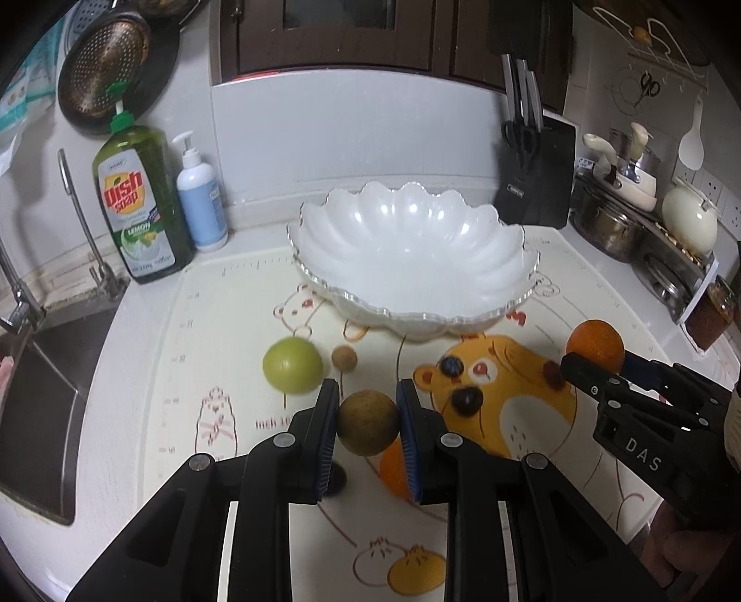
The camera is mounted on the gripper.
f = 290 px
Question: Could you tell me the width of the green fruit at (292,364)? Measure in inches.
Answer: 1.9 inches

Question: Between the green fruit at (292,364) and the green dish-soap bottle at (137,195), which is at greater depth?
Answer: the green dish-soap bottle

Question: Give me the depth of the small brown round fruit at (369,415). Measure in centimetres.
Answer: 10.1 centimetres

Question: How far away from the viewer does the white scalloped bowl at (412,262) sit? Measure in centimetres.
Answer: 36.2 centimetres

